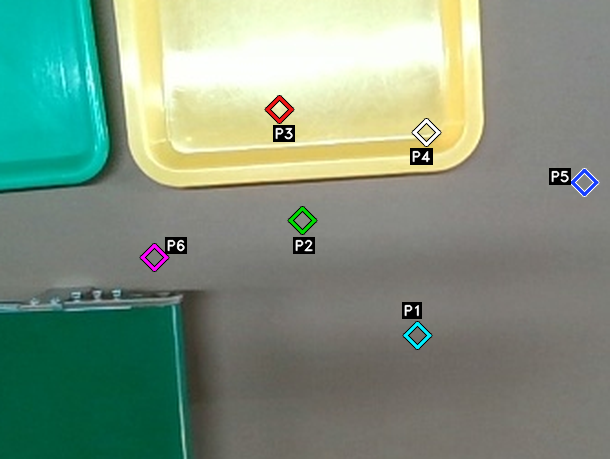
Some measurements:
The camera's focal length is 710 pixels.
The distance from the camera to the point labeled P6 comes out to 57 cm.
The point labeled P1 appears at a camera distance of 57 cm.
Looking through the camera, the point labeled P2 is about 56 cm away.
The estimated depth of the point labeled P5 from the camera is 54 cm.
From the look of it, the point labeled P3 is 55 cm from the camera.
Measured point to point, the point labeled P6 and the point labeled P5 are 35 cm apart.
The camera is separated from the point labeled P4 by 55 cm.
